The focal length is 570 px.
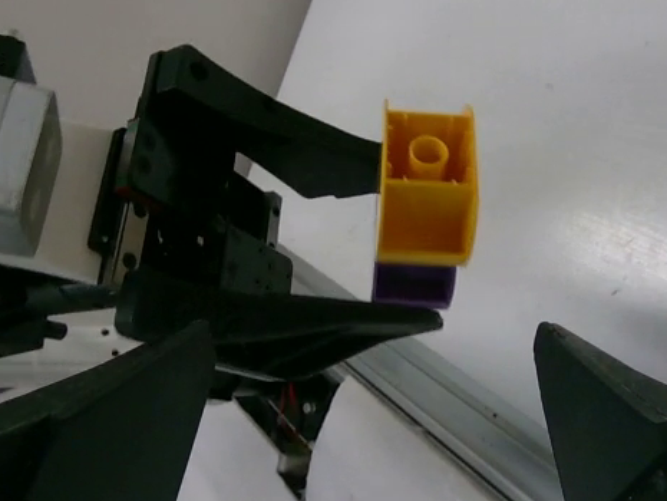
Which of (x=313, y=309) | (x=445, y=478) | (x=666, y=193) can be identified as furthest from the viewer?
(x=445, y=478)

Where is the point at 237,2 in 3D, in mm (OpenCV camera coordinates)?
(-128, -335, 781)

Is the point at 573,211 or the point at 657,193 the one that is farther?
the point at 573,211

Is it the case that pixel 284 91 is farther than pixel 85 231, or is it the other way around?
pixel 284 91

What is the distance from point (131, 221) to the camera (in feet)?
0.69

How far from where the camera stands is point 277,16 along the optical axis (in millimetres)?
814

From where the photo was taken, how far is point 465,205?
18.0cm

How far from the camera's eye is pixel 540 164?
1.400 feet

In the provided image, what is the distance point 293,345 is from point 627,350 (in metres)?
0.24

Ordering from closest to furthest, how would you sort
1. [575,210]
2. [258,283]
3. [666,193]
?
[258,283], [666,193], [575,210]

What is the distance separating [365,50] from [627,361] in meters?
0.45

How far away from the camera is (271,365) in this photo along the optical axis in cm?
23.5

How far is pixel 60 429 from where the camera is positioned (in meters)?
0.09

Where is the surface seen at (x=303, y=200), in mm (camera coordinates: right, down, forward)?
(-35, -60, 682)

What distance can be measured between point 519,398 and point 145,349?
34.1cm

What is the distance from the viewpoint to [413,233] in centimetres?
18.8

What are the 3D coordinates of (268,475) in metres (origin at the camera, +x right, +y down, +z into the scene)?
(-0.071, 0.250, 0.629)

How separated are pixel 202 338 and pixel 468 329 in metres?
0.34

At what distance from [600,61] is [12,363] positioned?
52.2 centimetres

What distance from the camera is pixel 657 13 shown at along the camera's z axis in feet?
1.23

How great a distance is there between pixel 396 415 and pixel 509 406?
117mm

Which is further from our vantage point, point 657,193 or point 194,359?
point 657,193

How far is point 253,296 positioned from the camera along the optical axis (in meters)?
0.21
